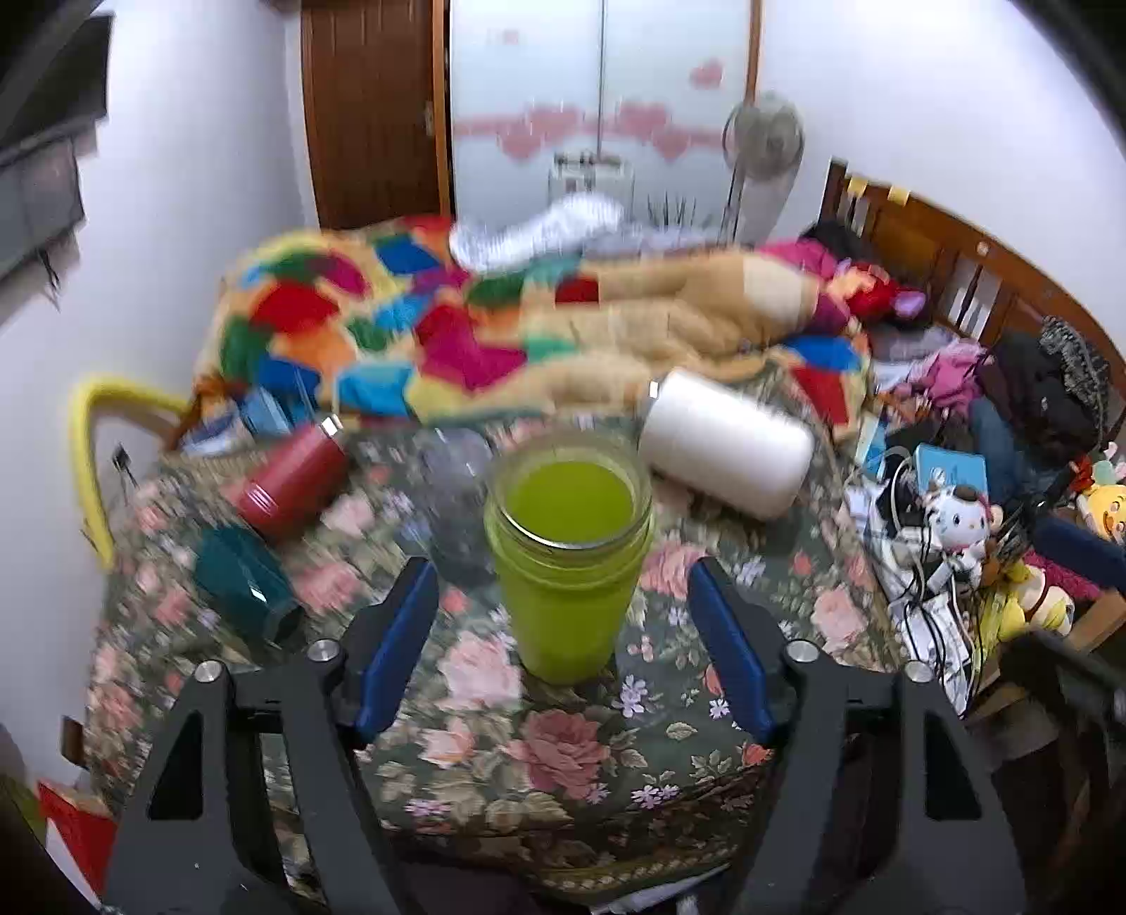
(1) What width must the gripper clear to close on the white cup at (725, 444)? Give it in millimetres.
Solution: 84 mm
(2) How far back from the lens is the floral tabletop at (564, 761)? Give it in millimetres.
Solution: 216 mm
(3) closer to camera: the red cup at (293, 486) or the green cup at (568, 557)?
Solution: the green cup
